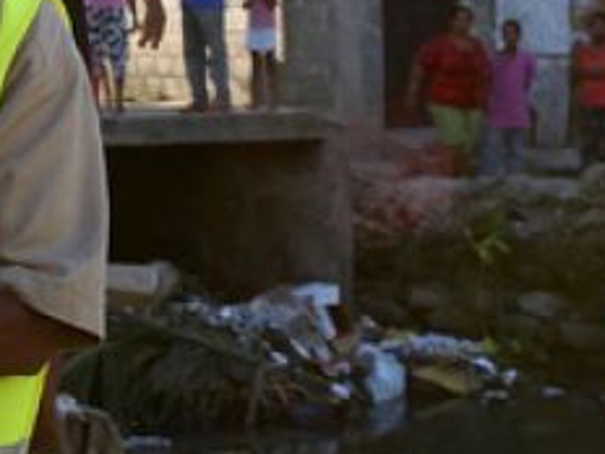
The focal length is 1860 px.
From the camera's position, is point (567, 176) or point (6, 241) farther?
point (567, 176)

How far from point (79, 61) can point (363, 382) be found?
863 cm

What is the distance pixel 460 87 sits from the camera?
13617 millimetres

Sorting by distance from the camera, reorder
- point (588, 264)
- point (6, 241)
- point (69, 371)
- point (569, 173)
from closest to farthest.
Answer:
point (6, 241) → point (69, 371) → point (588, 264) → point (569, 173)

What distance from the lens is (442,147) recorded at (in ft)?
45.0

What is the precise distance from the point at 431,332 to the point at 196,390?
2472 millimetres

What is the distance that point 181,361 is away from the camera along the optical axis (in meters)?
10.2

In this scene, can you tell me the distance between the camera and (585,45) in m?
14.0

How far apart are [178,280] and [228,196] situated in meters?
0.94

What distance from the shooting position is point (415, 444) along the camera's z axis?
31.5 feet

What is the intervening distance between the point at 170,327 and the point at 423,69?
4.28m

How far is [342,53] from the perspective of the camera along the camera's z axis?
1596 centimetres

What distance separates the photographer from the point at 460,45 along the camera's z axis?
1359 centimetres

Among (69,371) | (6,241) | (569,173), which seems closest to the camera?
(6,241)

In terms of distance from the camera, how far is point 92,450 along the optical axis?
428 cm

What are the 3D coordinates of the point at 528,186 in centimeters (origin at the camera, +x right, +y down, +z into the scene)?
(148, -26, 1218)

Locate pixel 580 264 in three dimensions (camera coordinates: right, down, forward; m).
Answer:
(1.76, 0.24, 11.83)

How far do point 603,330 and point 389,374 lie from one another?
5.61 ft

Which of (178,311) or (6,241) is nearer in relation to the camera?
(6,241)

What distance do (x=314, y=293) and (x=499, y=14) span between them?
224 inches

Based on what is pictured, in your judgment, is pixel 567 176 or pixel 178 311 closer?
pixel 178 311

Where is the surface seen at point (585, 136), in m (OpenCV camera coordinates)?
(2.17, -0.69, 14.19)

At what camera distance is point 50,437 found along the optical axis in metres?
3.51
